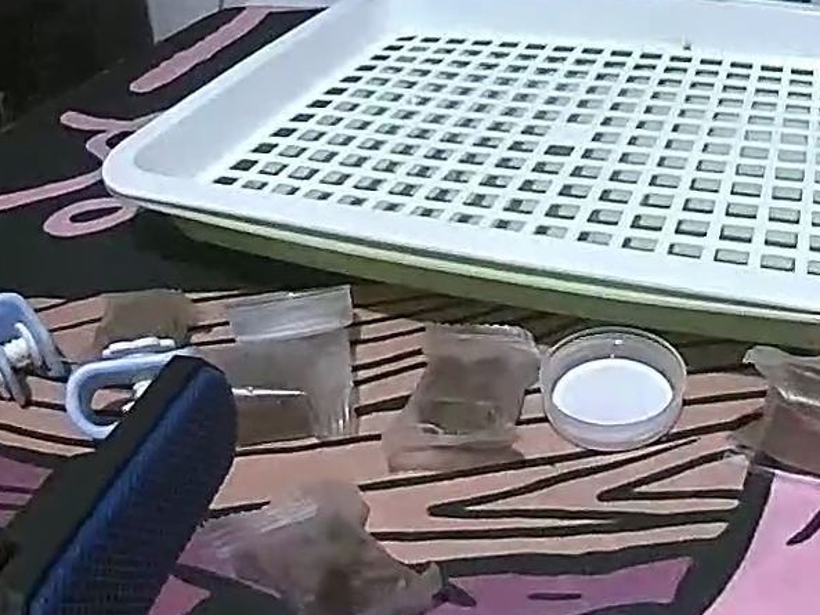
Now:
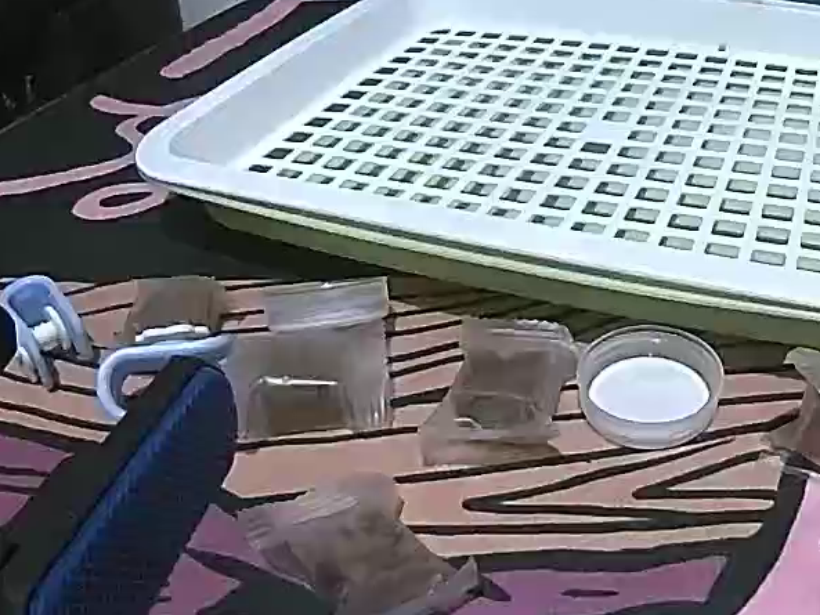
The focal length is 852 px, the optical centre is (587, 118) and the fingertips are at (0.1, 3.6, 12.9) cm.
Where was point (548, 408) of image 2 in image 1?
[510, 412]
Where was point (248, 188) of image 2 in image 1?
[214, 201]
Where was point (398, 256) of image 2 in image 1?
[363, 264]
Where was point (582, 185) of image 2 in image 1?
[546, 188]
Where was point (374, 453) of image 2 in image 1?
[339, 462]
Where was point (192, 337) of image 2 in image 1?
[159, 350]
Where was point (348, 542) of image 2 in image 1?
[311, 551]
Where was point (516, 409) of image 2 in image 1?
[478, 415]
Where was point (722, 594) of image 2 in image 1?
[688, 595]
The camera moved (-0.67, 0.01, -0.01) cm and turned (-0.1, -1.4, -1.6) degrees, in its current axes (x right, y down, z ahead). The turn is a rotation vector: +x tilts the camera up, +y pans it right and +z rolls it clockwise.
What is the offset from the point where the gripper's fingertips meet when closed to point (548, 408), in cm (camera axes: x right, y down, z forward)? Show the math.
Match in image 1: (510, 412)
Lens distortion: too large to triangulate
Depth by eye ≈ 21.2 cm
Right of the camera ≈ -1.0 cm
Down from the camera ≈ 7.5 cm
From the fingertips = (right, down, depth) − fingertips = (-1.0, 7.5, 21.2) − (0.1, 3.6, 12.9) = (-1.1, 3.9, 8.3) cm
Between the fingers? no
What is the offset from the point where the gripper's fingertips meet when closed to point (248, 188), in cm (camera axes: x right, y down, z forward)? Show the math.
Match in image 1: (214, 201)
Lens distortion: too large to triangulate
Depth by eye ≈ 27.0 cm
Right of the camera ≈ -11.4 cm
Down from the camera ≈ 2.4 cm
From the fingertips = (right, down, depth) − fingertips = (-11.4, 2.4, 27.0) − (0.1, 3.6, 12.9) = (-11.5, -1.2, 14.1) cm
Between the fingers? no
